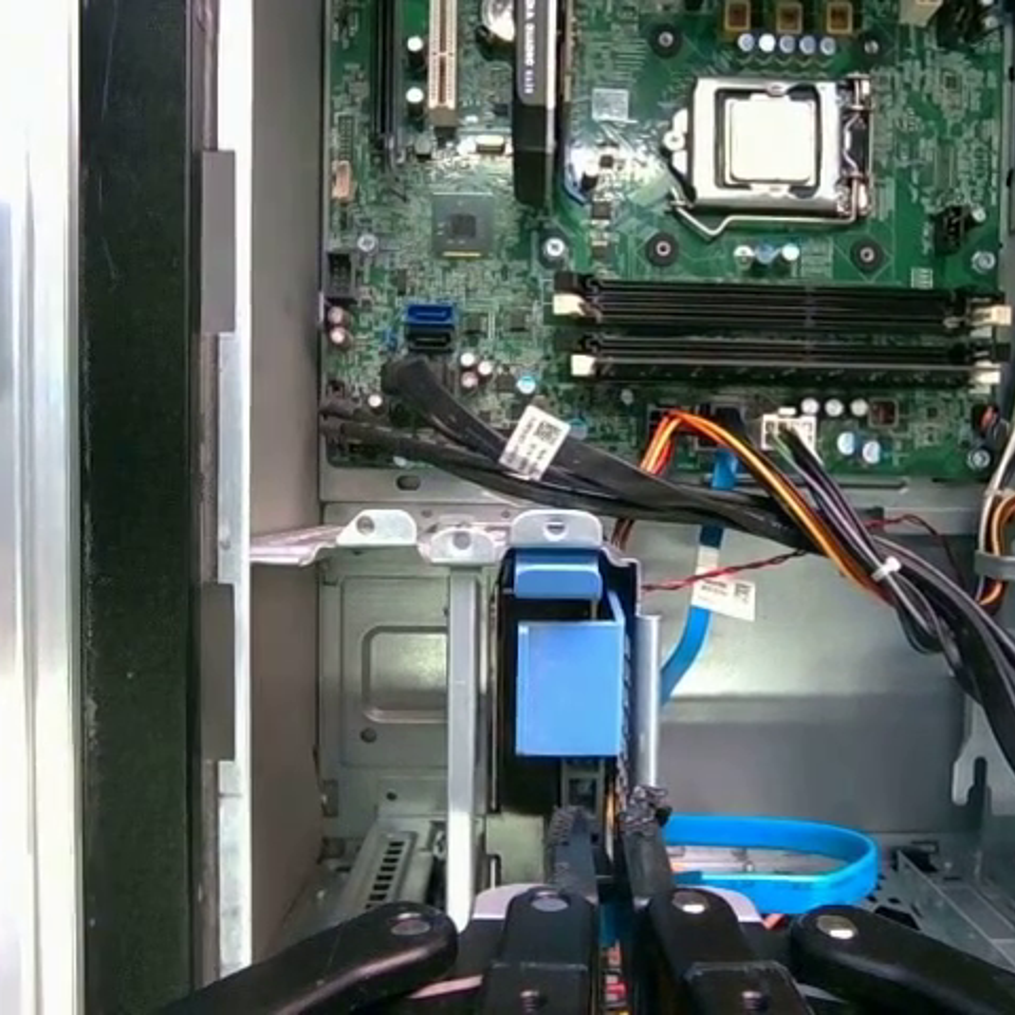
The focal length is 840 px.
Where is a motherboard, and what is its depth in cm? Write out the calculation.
Pixel: (620, 210)
Opposite edges: (326, 240), (999, 240)
Apparent size = 999 − 326 = 673 px
True size ≈ 24.4 cm
Depth = focal length × true size / apparent size = 840 × 24.4 / 673 = 30.5 cm
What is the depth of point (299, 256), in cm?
26.7
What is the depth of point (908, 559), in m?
0.254
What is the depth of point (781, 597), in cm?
32.5
